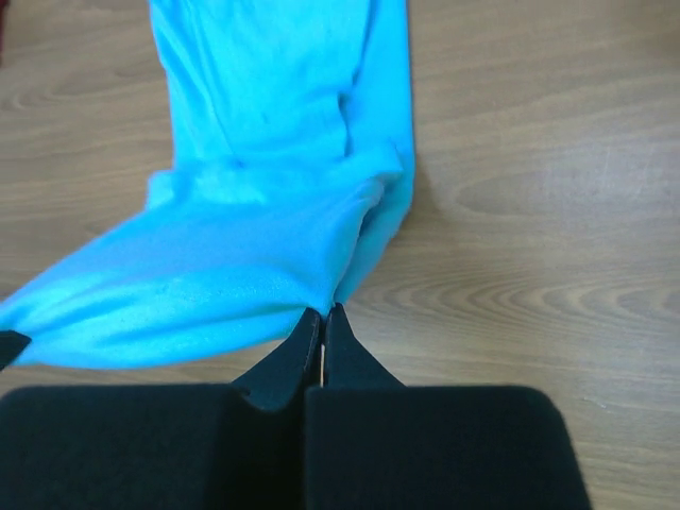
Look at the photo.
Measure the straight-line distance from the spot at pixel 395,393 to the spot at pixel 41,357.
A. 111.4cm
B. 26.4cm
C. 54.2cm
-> B.
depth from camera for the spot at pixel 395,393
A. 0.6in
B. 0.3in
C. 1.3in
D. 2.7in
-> C.
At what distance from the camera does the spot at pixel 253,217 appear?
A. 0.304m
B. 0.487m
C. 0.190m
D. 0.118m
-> A.
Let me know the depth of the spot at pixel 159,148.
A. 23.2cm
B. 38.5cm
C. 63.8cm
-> B.
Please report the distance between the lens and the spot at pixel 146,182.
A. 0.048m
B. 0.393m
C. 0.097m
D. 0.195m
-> B.
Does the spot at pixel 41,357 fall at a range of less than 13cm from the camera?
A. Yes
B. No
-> B.
